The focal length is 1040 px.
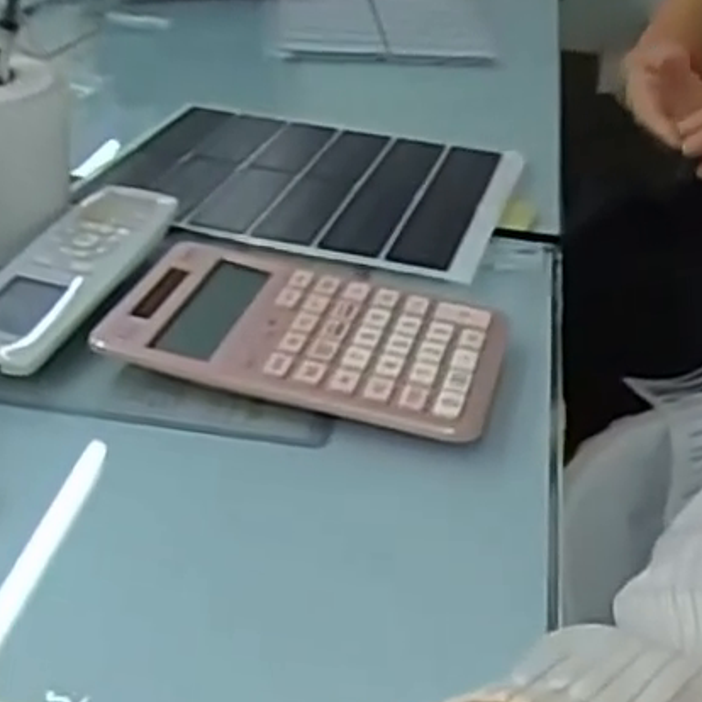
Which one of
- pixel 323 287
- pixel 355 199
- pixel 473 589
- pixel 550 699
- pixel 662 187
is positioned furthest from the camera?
pixel 662 187

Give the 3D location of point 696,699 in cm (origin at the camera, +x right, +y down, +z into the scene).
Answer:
(6.4, 6.5, 19.9)

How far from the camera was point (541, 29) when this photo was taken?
3.769 feet

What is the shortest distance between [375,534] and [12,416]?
0.16 metres

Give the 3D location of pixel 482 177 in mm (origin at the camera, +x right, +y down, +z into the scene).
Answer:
(86, -114, 686)

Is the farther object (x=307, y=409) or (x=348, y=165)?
(x=348, y=165)

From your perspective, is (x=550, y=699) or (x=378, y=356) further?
(x=378, y=356)

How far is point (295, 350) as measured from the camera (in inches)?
18.27

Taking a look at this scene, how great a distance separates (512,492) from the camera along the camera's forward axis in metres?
0.42

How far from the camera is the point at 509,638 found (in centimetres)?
42.5

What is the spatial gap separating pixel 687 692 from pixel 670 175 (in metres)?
0.85

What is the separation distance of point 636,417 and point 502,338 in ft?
1.23

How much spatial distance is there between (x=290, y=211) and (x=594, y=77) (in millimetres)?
1941

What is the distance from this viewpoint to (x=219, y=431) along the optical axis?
445mm

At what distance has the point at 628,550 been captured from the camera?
84.8 centimetres

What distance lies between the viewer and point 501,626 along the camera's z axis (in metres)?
0.42

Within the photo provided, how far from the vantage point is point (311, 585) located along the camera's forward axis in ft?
1.41

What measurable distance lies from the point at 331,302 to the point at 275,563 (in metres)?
0.13

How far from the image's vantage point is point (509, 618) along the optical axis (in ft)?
1.39

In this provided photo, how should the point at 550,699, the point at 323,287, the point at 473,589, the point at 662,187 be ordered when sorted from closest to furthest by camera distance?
1. the point at 550,699
2. the point at 473,589
3. the point at 323,287
4. the point at 662,187

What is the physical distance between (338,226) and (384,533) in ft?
0.71

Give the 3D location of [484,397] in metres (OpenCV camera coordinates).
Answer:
(0.057, 0.020, 0.454)
